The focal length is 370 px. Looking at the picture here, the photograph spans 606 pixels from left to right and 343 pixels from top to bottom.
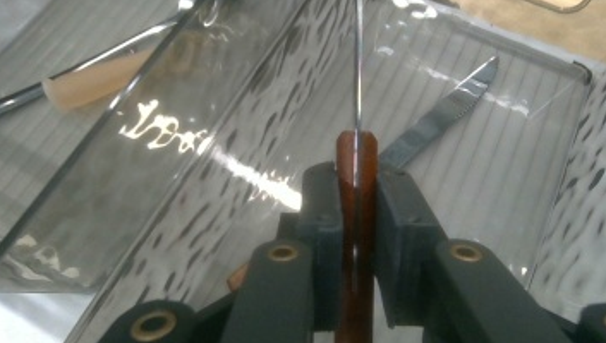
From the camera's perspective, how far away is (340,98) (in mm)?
225

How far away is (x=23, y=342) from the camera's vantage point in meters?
0.188

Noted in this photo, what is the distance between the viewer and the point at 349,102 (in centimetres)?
22.4

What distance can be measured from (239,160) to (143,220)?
2.62 inches

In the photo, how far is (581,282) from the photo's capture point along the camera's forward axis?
14.5 cm

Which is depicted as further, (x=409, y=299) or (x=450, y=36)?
(x=450, y=36)

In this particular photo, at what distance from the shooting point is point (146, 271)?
0.446 ft

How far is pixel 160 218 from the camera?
12.9 centimetres

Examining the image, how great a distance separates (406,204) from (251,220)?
0.464 ft

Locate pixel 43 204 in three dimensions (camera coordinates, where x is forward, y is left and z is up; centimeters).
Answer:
(13.1, 8.9, -1.1)

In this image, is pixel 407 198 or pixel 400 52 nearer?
pixel 407 198

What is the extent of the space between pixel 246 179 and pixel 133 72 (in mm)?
94

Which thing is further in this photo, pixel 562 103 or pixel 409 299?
pixel 562 103

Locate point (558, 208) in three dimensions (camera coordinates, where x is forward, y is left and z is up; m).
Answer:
(0.190, -0.135, -0.019)

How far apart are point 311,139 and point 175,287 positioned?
104 mm

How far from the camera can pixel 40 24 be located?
0.818 feet

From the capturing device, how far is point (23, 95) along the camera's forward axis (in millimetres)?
230
